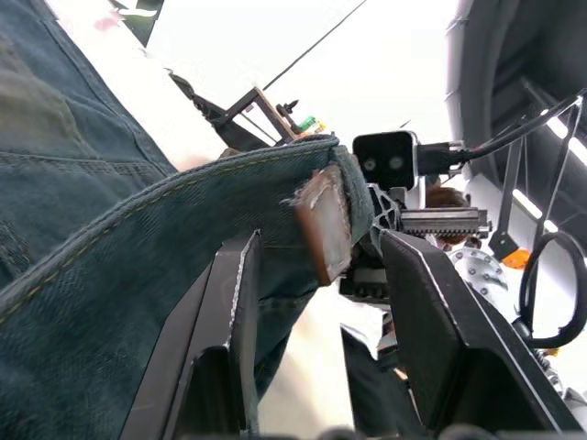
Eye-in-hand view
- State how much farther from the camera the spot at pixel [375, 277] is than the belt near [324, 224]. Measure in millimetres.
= 90
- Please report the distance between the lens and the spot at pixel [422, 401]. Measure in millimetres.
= 71
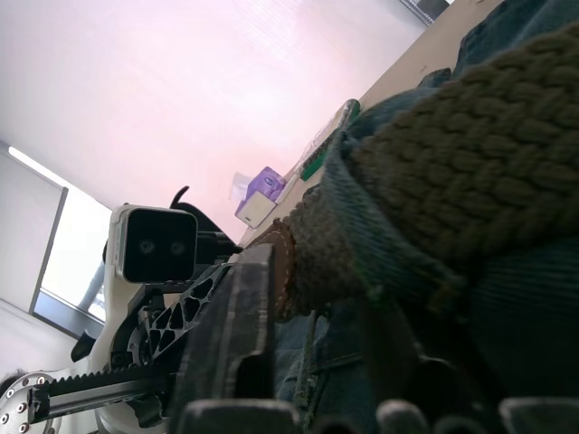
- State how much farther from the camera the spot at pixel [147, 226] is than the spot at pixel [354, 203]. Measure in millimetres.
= 118
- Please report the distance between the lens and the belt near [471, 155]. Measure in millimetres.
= 65
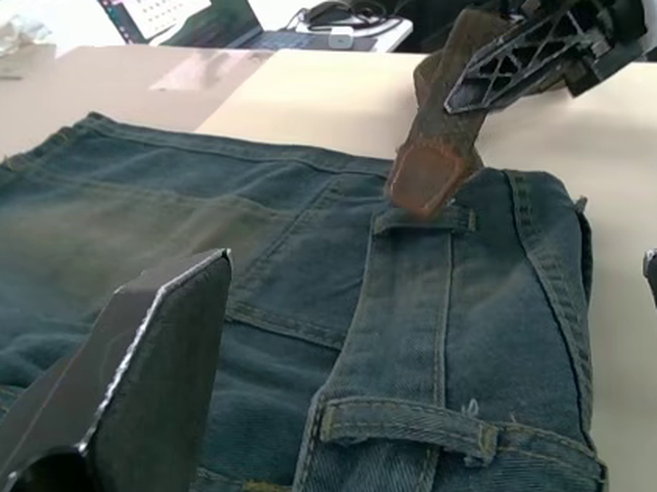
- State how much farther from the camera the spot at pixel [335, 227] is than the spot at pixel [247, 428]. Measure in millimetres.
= 117
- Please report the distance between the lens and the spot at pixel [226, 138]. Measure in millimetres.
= 456
